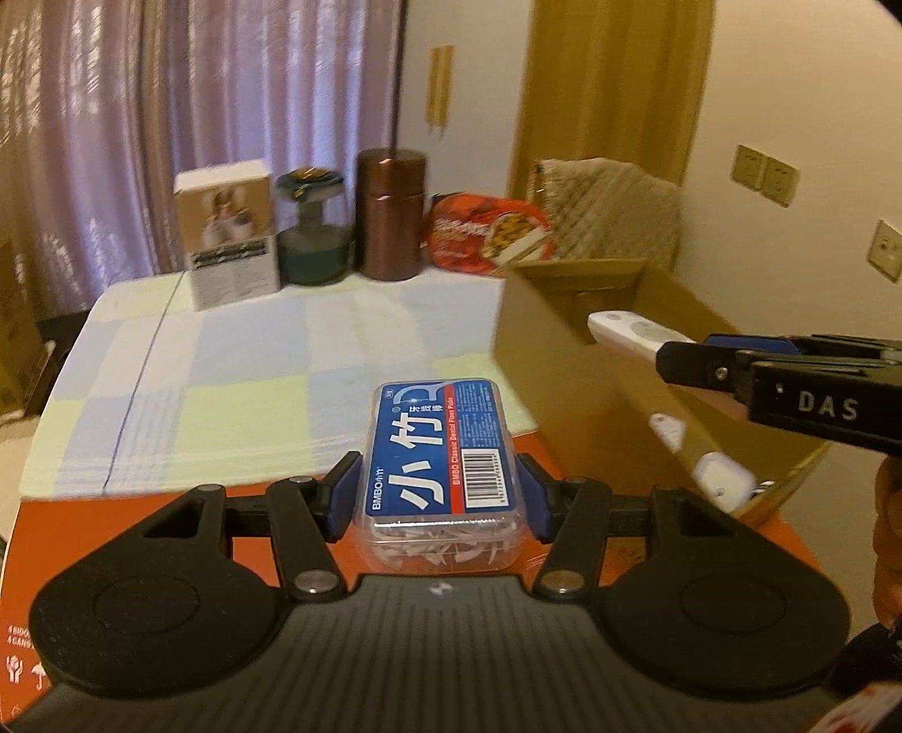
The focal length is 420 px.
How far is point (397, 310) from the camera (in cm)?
57.8
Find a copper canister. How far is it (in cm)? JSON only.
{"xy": [392, 214], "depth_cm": 58.3}
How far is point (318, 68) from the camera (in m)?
1.072
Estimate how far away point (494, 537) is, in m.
0.116
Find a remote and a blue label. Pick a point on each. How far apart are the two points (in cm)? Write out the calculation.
Remote: pixel (626, 330), depth ≈ 19.4 cm
Blue label: pixel (443, 451), depth ≈ 14.1 cm
Offset in the image plane ≈ 10.1 cm
Depth offset = 19.4 − 14.1 = 5.3 cm
Total distance = √(offset in the image plane² + depth offset²) = √(10.1² + 5.3²) = 11.4 cm
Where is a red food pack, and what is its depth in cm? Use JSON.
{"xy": [491, 234], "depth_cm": 65.0}
